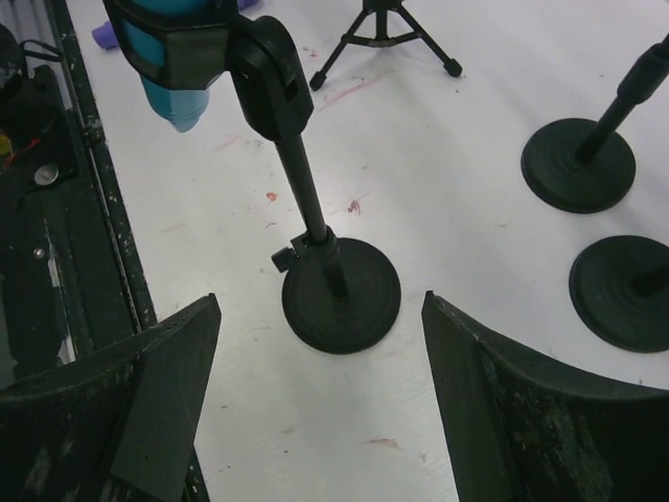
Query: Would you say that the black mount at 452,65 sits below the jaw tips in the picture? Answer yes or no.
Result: No.
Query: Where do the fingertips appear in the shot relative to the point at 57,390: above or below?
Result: Above.
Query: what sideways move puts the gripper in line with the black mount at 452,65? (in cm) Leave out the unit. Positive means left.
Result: -14.4
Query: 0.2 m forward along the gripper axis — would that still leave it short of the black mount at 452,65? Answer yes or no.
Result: Yes.
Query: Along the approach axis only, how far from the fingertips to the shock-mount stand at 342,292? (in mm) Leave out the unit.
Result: 139
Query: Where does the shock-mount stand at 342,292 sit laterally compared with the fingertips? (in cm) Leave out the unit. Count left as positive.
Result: -1.2
